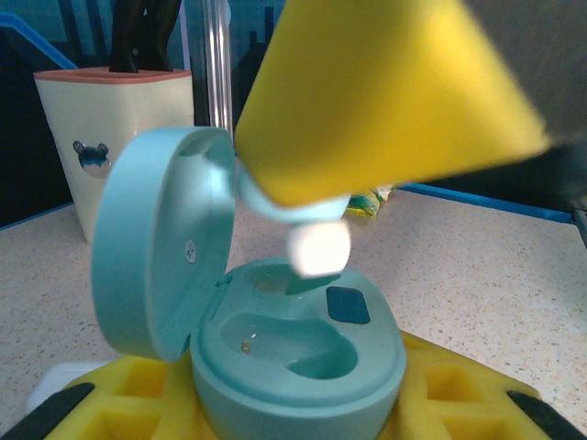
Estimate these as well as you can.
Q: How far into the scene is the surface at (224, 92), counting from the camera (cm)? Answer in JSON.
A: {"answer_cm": 81.2}
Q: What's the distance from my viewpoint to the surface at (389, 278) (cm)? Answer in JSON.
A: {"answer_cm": 40.5}
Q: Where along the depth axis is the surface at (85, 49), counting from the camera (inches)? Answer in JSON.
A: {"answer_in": 22.0}
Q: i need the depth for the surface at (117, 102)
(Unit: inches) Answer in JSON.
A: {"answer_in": 13.5}
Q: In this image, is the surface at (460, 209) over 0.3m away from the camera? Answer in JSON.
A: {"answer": true}
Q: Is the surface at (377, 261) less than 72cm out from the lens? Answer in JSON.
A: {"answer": true}
